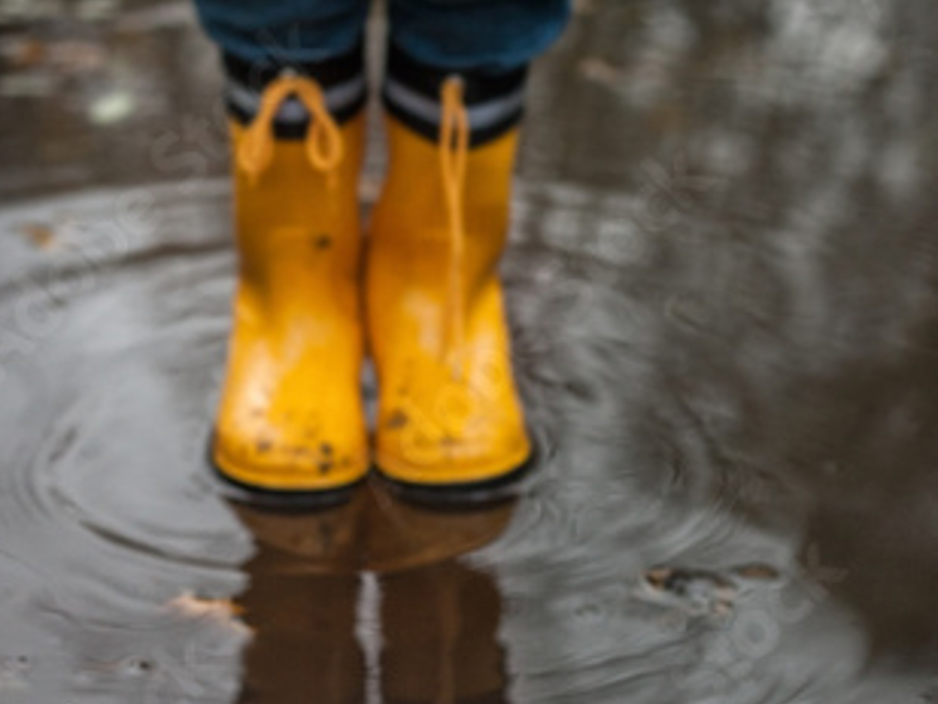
What's the range from the camera to the yellow rubber boot at (x=295, y=304), in m?
about 1.46 meters
Looking at this photo, what's the depth of the spot at pixel (x=402, y=462), in m?
about 1.45 meters
The yellow rubber boot at (x=295, y=304) and the spot at pixel (x=402, y=462): distance, in m?
about 0.09 meters
What is the distance between the camera and the spot at pixel (x=620, y=420), in m?
about 1.49 meters
